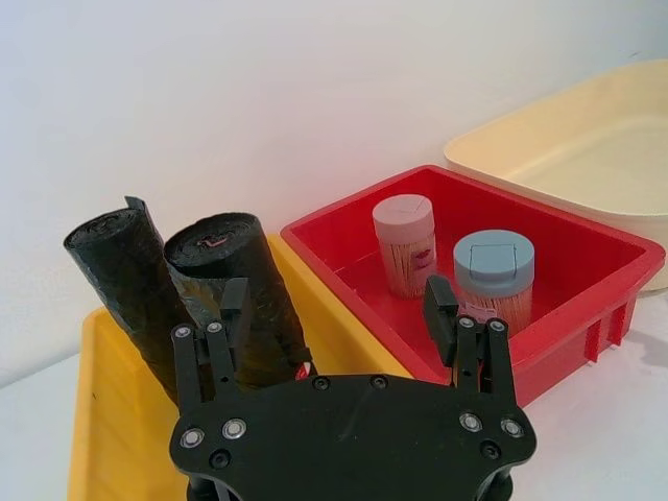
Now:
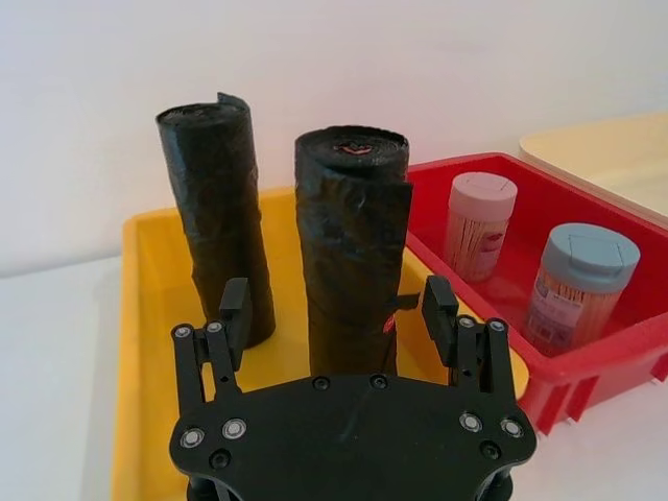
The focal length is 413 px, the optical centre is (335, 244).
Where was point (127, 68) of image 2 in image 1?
[59, 181]
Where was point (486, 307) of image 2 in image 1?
[396, 337]
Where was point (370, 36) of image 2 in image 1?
[275, 92]
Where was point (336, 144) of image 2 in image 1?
[200, 238]
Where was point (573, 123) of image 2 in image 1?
[504, 112]
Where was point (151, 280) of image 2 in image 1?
[122, 365]
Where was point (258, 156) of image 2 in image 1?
hidden
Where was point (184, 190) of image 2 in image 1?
[105, 297]
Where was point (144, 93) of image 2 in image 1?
[80, 198]
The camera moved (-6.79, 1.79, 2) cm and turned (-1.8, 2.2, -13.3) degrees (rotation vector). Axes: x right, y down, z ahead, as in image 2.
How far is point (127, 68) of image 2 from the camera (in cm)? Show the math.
Match in image 1: (59, 181)
Lens distortion: small
Corrected for the turn = (59, 181) rotated by (1.8, -2.2, 13.3) degrees = (58, 100)
Disparity in x = 58 - 127 = -69 px
Pixels from centre = 58 - 335 = -277 px
Depth = (focal length * move right - pixels from centre * move ahead) / disparity = (413 * (-6.79) - (-277) * 2) / (-69) = (-2804.27 - (-554)) / (-69) = -2250.27 / (-69) = 32.6 cm
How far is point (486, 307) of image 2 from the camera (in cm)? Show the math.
Match in image 1: (396, 337)
Lens distortion: small
Corrected for the turn = (396, 337) rotated by (1.8, -2.2, 13.3) degrees = (358, 333)
Disparity in x = 358 - 486 = -128 px
Pixels from centre = 358 - 335 = 23 px
Depth = (focal length * move right - pixels from centre * move ahead) / disparity = (413 * (-6.79) - 23 * 2) / (-128) = (-2804.27 - 46) / (-128) = -2850.27 / (-128) = 22.3 cm
